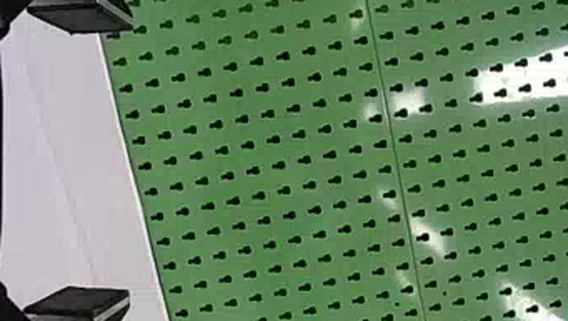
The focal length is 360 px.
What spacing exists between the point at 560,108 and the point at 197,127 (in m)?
0.705

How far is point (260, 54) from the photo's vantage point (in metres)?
0.672

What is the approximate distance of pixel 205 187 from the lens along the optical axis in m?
0.694

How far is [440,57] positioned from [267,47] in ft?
1.079

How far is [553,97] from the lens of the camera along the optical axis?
0.669 meters

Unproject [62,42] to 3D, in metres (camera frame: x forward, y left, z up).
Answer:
(0.584, 0.351, 0.188)

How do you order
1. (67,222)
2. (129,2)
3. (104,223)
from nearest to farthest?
(67,222)
(104,223)
(129,2)

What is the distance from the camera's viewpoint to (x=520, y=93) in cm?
67.0

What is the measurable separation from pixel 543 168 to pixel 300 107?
497 millimetres

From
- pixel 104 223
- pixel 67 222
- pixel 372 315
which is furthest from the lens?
pixel 372 315

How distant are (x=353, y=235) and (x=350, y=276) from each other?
0.089m

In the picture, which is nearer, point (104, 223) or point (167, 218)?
point (104, 223)

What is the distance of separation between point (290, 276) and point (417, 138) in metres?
0.366

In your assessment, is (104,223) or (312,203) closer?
(104,223)

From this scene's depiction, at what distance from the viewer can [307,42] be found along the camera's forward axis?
2.194 feet

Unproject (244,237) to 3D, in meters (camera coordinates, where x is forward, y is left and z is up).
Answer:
(0.702, 0.076, -0.148)

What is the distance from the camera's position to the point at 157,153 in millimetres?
690

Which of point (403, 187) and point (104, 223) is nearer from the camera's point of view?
point (104, 223)

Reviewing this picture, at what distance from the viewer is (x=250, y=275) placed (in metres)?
0.718

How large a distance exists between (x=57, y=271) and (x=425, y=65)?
69.6 centimetres

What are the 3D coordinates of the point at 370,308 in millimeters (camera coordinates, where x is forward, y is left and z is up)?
(712, -174, -297)

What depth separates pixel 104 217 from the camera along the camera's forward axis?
2.011 ft

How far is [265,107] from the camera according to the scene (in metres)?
0.680
